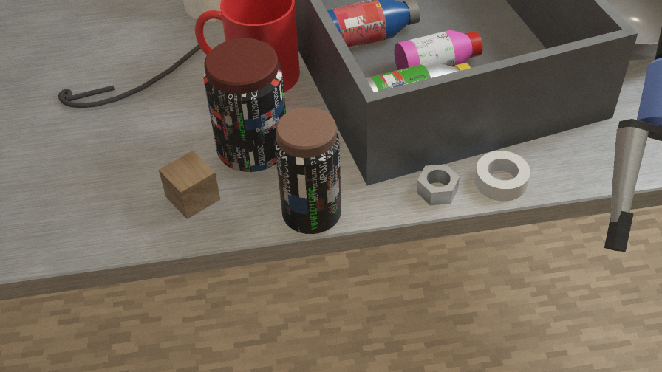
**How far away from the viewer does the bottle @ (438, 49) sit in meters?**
0.98

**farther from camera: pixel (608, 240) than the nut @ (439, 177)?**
No

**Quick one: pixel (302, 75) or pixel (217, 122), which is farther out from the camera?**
pixel (302, 75)

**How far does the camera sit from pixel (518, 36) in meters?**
1.05

